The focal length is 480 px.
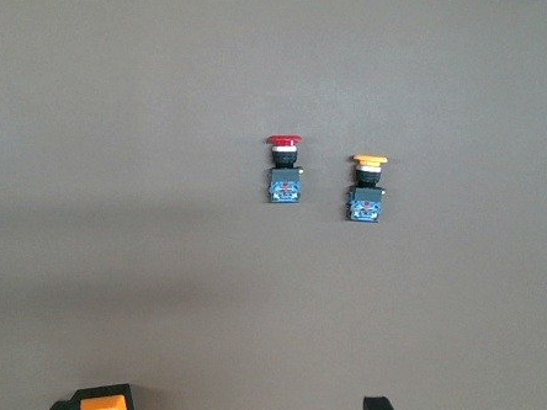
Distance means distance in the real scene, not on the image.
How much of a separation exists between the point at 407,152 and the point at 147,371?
42.6 cm

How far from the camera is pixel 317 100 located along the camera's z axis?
576 mm

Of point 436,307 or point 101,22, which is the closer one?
point 101,22

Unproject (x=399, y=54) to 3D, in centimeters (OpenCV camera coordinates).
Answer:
(14.8, -17.6, 57.6)

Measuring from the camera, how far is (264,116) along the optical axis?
57.4 centimetres

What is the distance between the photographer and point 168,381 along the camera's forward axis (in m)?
0.596

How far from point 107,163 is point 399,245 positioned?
371mm

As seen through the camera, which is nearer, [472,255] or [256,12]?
[256,12]

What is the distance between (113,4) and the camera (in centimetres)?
55.3

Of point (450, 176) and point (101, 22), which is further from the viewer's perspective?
point (450, 176)

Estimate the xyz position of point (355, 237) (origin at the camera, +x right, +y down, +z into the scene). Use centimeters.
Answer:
(10.1, 4.0, 59.3)

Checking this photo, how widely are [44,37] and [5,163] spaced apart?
155mm

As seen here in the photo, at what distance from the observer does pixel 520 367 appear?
621 mm

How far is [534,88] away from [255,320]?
440 mm

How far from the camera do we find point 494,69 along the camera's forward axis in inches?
22.97

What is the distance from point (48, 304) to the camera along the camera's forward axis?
0.579m

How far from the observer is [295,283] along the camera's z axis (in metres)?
0.594

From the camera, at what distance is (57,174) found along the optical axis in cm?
56.6

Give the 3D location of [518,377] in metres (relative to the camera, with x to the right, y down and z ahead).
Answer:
(0.321, 0.227, 0.622)

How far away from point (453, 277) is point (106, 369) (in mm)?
458

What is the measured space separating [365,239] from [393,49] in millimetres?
227
